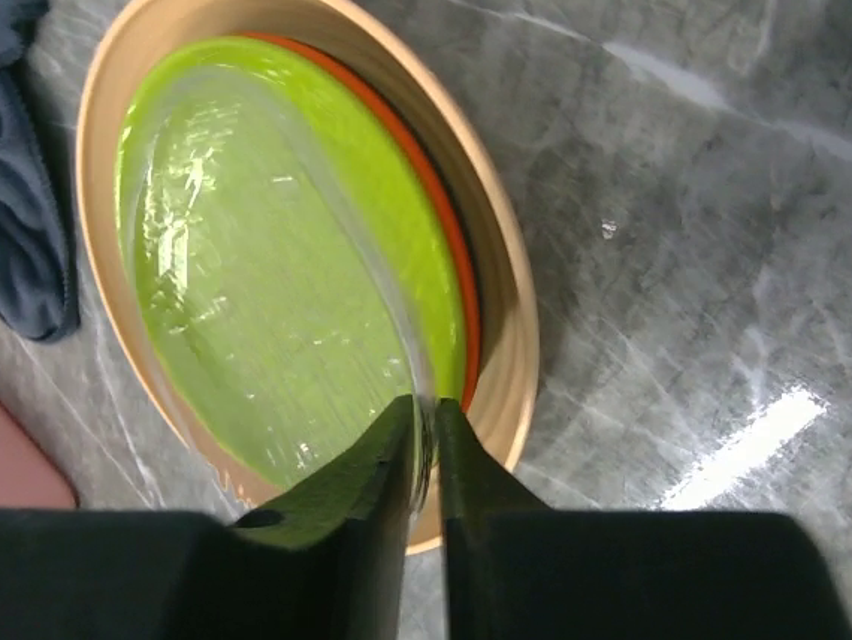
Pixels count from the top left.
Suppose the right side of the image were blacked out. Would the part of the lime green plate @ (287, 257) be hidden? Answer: No.
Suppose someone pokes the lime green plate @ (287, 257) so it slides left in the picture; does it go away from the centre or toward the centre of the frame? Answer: Away from the centre.
